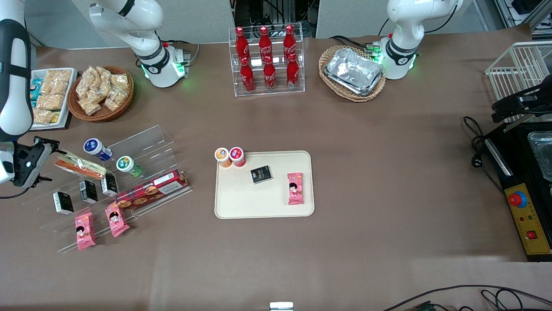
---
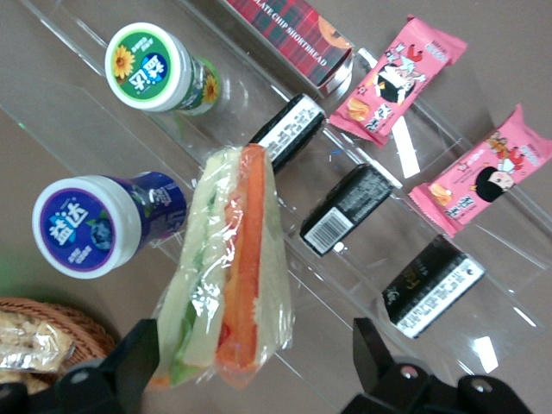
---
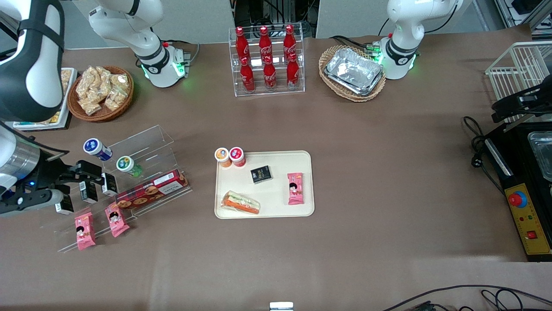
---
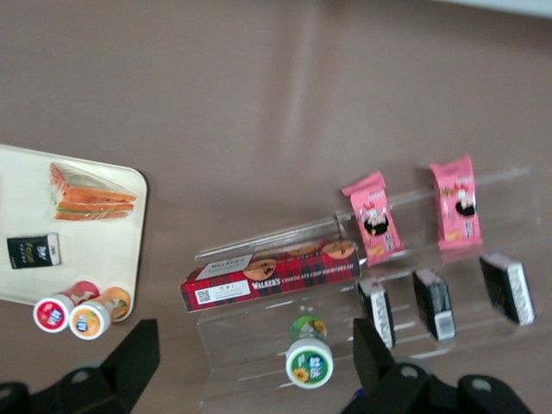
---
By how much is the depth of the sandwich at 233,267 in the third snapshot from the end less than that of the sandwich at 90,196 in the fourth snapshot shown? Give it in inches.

12.6

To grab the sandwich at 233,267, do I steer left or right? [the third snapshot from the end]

left

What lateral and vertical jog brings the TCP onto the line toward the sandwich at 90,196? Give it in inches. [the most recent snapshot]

10.6 left, 1.1 up

